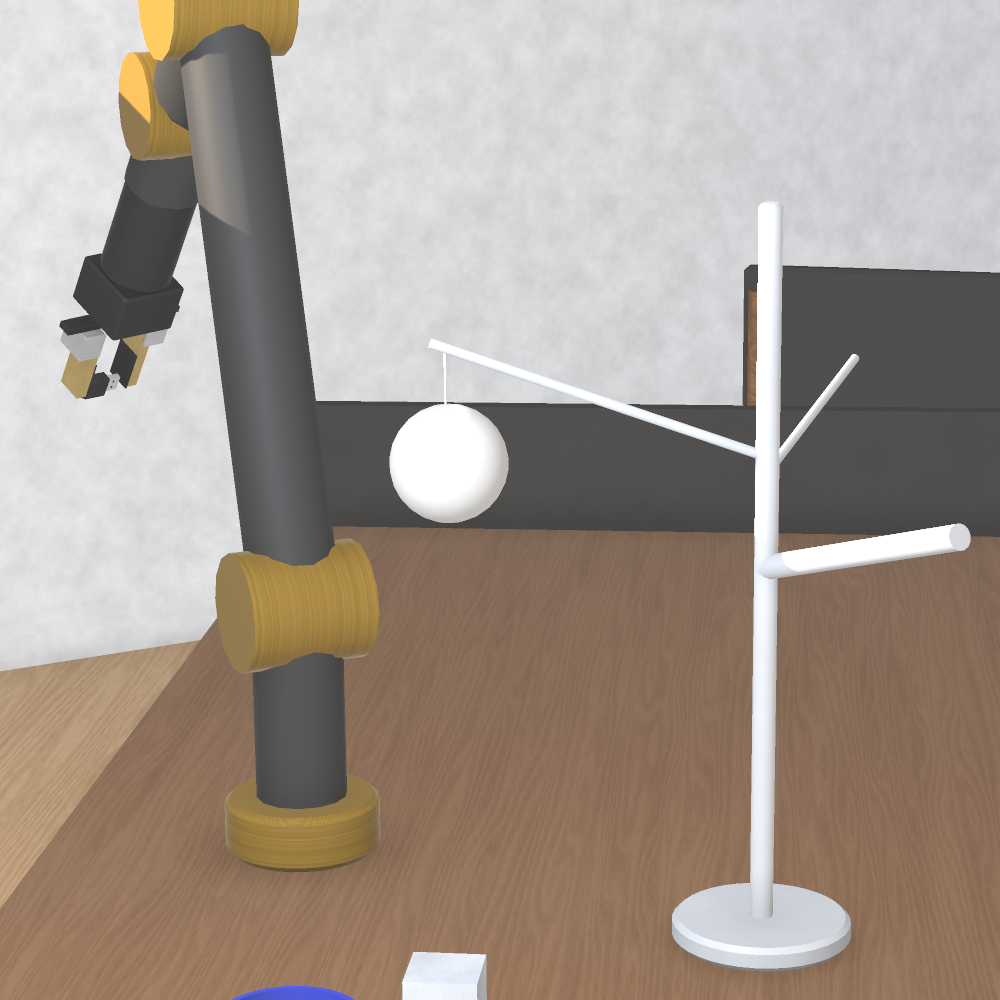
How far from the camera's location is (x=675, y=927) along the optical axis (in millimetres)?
1499

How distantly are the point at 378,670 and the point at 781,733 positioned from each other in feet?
1.09

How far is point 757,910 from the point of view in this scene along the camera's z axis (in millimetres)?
1502

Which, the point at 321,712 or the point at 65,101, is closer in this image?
the point at 321,712

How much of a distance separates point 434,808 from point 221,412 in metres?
2.98

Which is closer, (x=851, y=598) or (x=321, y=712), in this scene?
(x=321, y=712)

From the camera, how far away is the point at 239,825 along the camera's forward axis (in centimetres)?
162.3

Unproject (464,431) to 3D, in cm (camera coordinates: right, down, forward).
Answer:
(-1.9, -3.7, 141.5)

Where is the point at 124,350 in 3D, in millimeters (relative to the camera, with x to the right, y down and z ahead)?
(-281, -112, 1975)

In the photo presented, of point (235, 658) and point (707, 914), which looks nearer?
point (707, 914)

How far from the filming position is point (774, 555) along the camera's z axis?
4.747 feet

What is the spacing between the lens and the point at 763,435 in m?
1.44

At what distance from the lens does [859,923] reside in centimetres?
153.0

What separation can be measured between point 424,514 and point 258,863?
30.5 centimetres

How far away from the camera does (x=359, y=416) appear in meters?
2.43

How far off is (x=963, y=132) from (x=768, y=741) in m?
3.99

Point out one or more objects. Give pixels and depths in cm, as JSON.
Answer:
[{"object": "ball", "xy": [448, 463], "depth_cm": 140.9}]

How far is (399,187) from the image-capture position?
472.0 centimetres
